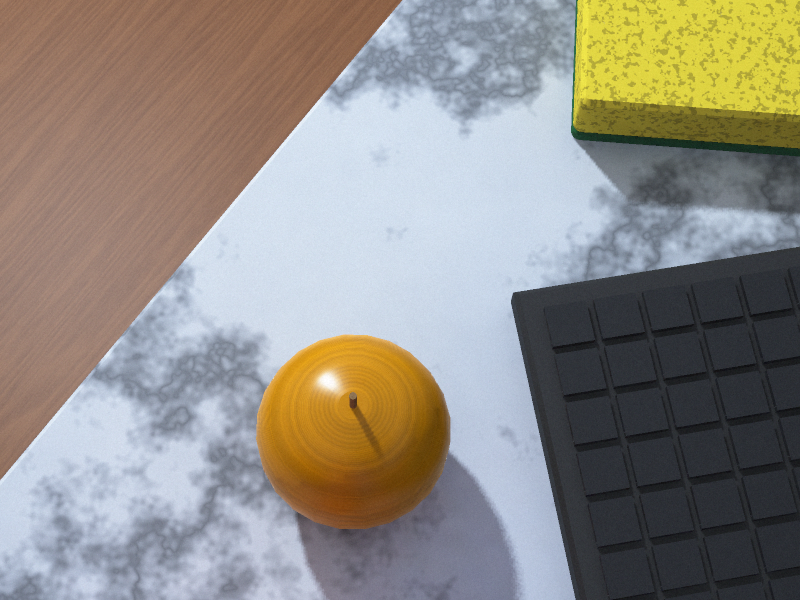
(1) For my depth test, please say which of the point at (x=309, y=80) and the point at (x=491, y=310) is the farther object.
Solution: point at (x=309, y=80)
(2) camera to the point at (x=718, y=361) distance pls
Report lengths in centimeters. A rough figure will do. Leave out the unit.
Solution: 59
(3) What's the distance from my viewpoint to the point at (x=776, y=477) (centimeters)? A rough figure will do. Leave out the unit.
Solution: 57
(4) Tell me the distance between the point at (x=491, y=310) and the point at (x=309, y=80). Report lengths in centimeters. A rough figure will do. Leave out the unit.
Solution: 92
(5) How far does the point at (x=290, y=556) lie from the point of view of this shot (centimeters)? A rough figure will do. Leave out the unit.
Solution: 58
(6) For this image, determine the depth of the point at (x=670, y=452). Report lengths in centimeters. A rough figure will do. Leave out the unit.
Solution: 58
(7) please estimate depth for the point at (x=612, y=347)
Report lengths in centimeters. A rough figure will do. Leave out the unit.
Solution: 59
